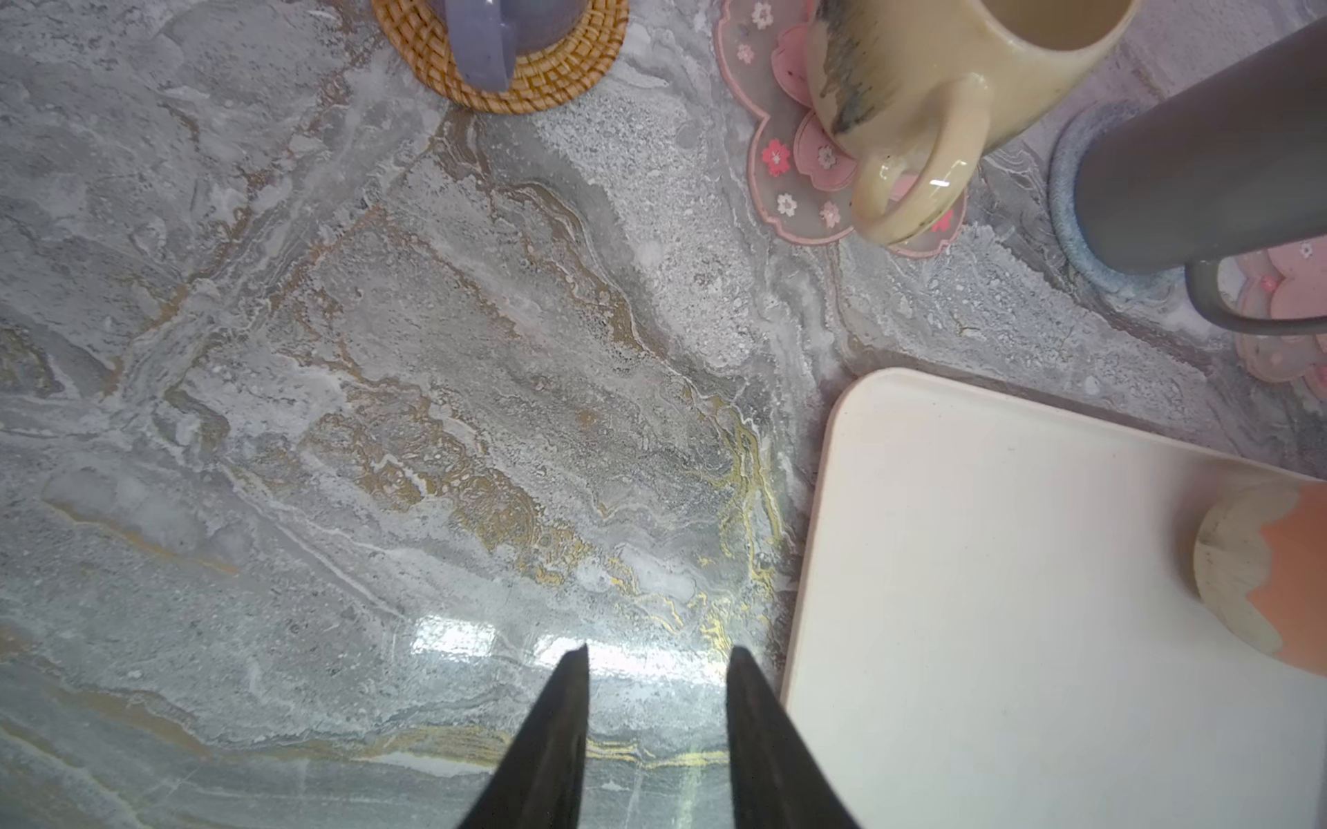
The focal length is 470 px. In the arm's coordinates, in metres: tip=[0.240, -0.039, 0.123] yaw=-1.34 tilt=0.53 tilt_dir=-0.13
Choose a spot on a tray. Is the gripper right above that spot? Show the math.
Tray: at (1006, 646)
Where the gripper would land: (601, 535)
Offset right in the picture ≈ 0.212 m
Offset up in the picture ≈ -0.066 m
Picture right, in the arm's axes = (cos(yaw), sin(yaw)) = (cos(-1.34), sin(-1.34)) = (0.229, -0.973)
Picture up, in the arm's axes = (-sin(yaw), cos(yaw)) = (0.973, 0.229)
Move = offset right × picture right + offset up × picture up = 0.212 × (0.229, -0.973) + (-0.066) × (0.973, 0.229) = (-0.016, -0.221) m
Goal = tip + move = (0.240, -0.039) + (-0.016, -0.221) = (0.224, -0.260) m
Length of the move = √((-0.016)² + (-0.221)²) = 0.222 m
Lined up (within 0.02 m)? 0.222 ≥ 0.02, so no
